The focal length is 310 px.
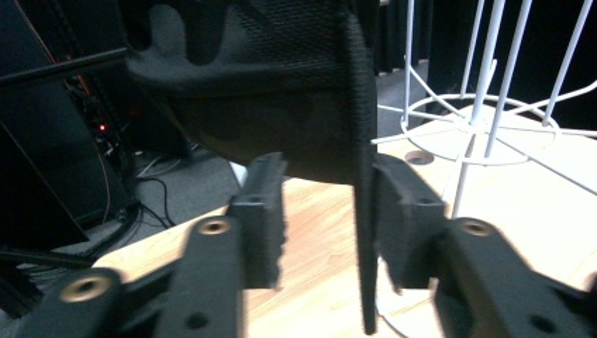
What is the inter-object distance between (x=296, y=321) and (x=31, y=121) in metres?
1.336

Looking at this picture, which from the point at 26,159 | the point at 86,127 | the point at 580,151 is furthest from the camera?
the point at 86,127

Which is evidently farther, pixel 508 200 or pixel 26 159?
pixel 26 159

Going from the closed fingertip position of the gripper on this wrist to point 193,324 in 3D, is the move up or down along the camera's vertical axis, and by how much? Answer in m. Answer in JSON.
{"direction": "down", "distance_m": 0.018}

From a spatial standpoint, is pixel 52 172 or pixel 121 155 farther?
pixel 121 155

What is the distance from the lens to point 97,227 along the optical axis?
1400 mm

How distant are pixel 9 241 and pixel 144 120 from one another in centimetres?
84.6

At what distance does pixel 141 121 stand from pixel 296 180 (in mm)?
1525

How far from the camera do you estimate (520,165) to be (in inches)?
18.89

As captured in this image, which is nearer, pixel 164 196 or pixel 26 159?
pixel 26 159

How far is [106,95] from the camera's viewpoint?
5.507ft

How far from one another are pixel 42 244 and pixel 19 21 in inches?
30.19

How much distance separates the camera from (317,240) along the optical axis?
419 mm

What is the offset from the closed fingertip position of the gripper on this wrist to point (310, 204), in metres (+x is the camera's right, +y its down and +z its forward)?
(0.009, 0.048, 0.366)

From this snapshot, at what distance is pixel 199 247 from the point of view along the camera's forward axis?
66 mm

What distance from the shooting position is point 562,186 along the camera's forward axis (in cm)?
43.2

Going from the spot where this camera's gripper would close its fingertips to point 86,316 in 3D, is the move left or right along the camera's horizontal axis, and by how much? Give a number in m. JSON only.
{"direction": "left", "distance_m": 0.046}

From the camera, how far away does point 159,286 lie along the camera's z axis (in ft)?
0.221

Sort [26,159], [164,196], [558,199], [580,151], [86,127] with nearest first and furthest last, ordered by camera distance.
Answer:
1. [558,199]
2. [580,151]
3. [26,159]
4. [86,127]
5. [164,196]

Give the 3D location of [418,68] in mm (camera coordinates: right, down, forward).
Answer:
(941, -791, 2385)

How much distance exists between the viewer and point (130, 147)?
6.007ft

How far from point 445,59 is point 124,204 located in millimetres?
1716

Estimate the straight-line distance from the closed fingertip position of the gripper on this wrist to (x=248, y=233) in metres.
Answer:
0.043

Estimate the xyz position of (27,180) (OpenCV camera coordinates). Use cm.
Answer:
(-88.3, 3.8, 98.7)

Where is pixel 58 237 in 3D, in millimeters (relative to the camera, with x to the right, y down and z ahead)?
(-900, 255, 1135)

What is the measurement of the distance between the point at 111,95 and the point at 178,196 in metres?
0.715

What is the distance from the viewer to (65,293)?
0.183 feet
